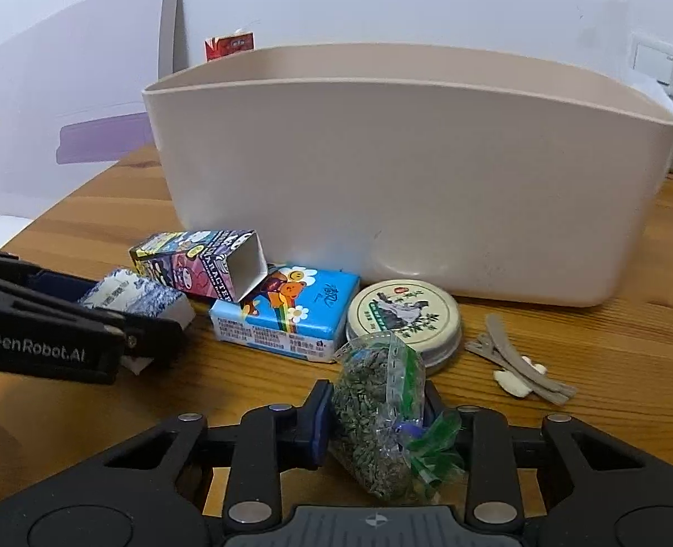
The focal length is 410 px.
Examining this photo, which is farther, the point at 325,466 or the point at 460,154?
the point at 460,154

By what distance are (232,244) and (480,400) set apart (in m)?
0.133

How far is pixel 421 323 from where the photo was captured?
0.176m

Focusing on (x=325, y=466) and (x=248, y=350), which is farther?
(x=248, y=350)

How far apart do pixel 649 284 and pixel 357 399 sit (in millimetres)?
232

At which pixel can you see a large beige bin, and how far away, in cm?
[413,183], 18.2 cm

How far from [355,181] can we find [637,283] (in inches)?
7.79

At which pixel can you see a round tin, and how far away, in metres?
(404, 319), 0.179 metres

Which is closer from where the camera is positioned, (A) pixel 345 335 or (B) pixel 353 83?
(B) pixel 353 83

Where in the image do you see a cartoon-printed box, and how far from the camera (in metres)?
(201, 264), 0.190 metres

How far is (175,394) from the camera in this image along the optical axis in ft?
0.570

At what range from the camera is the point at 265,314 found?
0.603 ft

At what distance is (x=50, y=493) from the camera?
0.051m

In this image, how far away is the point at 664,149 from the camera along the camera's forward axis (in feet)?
0.452

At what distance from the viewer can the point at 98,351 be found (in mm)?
110

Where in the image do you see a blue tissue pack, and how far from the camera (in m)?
(285, 316), 0.181 m

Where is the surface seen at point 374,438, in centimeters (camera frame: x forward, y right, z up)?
(10.0, 0.9, -4.3)

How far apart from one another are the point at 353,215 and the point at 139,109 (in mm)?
673

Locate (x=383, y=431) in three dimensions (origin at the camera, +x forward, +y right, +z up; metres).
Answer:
(0.100, 0.011, -0.040)

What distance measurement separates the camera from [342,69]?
336 millimetres

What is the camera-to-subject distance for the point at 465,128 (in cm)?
15.8
